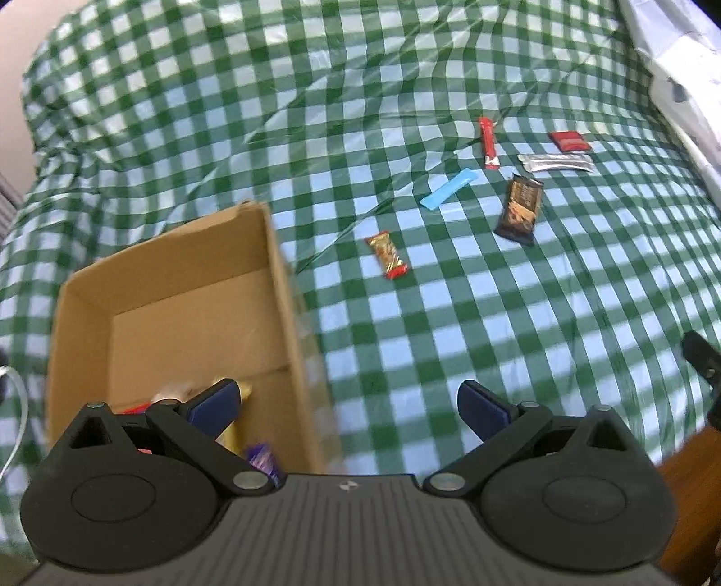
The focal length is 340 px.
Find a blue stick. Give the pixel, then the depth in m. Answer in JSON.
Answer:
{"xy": [449, 188], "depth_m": 0.436}

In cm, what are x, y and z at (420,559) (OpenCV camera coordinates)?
(1.1, 4.0, 3.9)

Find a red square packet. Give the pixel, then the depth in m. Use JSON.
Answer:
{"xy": [570, 141], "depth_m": 0.454}

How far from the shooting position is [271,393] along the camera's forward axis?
0.315m

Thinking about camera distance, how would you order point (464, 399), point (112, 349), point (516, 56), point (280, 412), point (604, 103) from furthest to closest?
point (604, 103) > point (516, 56) > point (112, 349) > point (280, 412) > point (464, 399)

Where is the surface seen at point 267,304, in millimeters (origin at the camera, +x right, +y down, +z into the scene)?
(-92, 4, 360)

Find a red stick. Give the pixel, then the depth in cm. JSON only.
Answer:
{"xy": [488, 143], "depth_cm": 45.1}

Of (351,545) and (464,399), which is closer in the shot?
(351,545)

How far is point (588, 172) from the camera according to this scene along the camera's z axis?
0.432 meters

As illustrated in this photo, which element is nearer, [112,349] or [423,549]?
[423,549]

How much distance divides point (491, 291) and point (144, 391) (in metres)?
0.419

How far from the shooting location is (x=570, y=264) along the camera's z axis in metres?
0.363

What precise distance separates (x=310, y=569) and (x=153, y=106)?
599 millimetres

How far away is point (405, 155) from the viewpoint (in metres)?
0.457

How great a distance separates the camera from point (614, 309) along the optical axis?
1.067 ft

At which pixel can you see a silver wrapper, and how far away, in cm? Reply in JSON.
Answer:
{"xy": [555, 163], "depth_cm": 43.4}

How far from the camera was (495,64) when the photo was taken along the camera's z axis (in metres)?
0.418

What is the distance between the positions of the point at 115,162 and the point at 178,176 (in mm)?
131

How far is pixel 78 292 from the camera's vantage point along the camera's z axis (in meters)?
0.309

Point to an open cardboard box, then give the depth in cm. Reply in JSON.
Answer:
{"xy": [280, 289], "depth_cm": 25.6}

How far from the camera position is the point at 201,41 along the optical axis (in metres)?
0.352

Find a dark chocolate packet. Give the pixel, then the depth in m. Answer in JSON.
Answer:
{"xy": [519, 210], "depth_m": 0.395}

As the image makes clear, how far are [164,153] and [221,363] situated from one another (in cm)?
38.6
